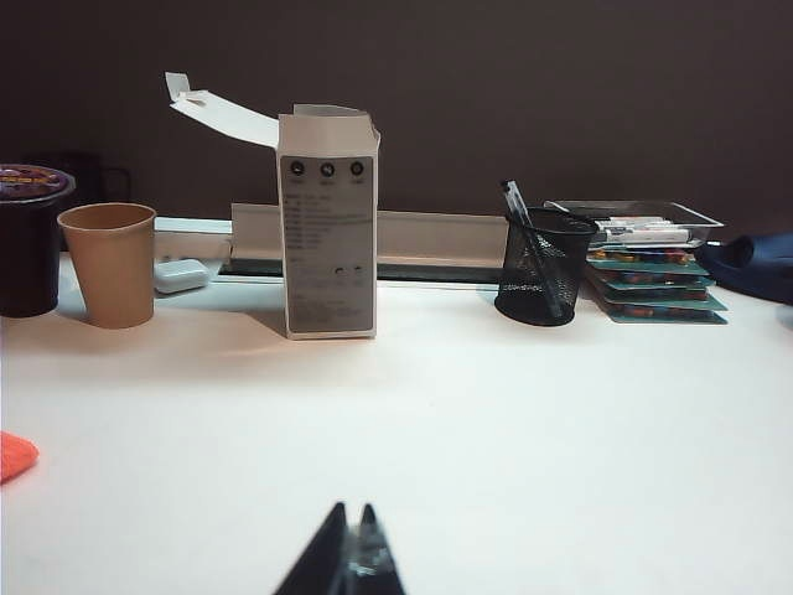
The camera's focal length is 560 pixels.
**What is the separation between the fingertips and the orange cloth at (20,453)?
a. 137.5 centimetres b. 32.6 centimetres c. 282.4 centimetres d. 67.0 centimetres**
b. 32.6 centimetres

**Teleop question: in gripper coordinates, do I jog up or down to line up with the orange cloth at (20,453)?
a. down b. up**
a. down

